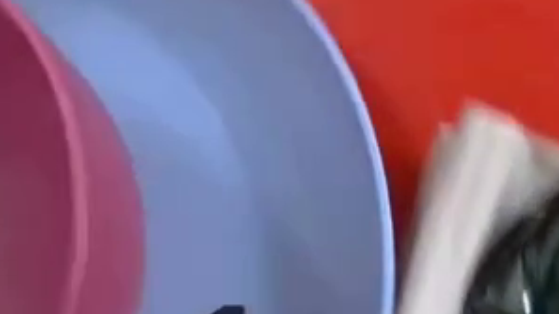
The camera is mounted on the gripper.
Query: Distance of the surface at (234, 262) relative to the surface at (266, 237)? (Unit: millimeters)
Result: It comes to 13 mm.
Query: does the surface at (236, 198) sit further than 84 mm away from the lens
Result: yes
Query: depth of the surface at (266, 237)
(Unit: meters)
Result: Estimated at 0.190 m.
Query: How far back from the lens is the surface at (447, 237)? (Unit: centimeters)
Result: I'd say 15.7 cm.
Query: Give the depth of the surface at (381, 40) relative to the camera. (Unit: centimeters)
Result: Somewhere near 20.4 cm.
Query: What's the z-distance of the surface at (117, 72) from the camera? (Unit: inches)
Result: 8.8 in, roughly.
